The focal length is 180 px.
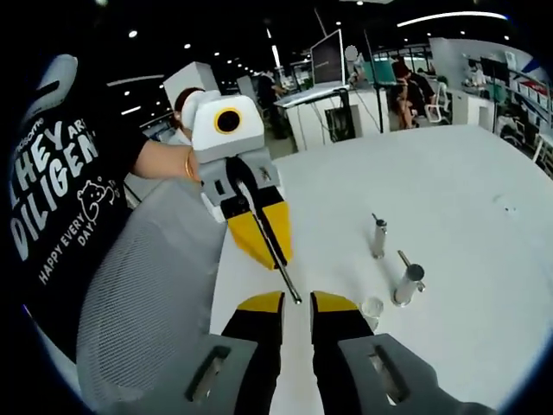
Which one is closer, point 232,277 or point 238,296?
point 238,296

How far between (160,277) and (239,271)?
13.5 centimetres

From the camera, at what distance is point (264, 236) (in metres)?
0.127

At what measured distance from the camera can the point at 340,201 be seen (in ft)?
1.100

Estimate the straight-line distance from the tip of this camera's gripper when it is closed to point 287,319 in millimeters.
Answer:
99

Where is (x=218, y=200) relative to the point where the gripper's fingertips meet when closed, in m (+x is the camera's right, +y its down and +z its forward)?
(-0.063, -0.071, 0.022)

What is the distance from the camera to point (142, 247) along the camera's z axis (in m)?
0.220

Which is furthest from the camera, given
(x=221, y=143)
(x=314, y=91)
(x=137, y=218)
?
(x=314, y=91)

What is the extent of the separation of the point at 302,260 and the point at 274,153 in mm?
2774

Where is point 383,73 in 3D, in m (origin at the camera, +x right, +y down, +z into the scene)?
(0.884, -1.272, 1.168)

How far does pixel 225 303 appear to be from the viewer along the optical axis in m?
0.232

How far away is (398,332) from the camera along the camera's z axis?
0.458 feet

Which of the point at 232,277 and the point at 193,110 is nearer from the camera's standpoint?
the point at 193,110

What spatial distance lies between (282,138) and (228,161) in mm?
3458

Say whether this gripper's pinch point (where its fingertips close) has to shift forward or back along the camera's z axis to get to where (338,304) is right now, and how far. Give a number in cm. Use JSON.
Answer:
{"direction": "back", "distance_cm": 3.9}

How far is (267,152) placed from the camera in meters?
0.191

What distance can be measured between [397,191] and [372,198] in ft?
0.181

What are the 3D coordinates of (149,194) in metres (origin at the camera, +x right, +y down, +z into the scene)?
(-0.262, -0.033, 0.276)

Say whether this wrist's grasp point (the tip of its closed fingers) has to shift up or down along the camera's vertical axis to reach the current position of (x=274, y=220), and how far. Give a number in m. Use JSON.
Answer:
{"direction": "up", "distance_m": 0.055}

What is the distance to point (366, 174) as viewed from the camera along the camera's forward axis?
381mm

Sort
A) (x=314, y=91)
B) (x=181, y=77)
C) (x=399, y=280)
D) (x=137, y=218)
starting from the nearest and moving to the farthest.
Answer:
1. (x=399, y=280)
2. (x=137, y=218)
3. (x=314, y=91)
4. (x=181, y=77)

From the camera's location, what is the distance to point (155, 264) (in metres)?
0.228

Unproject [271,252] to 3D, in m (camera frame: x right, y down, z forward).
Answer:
(-0.011, 0.028, 0.122)

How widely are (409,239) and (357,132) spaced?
6.875 ft

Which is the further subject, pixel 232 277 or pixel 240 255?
pixel 240 255

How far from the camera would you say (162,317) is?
19.3 centimetres

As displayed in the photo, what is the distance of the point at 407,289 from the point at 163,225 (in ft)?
1.218
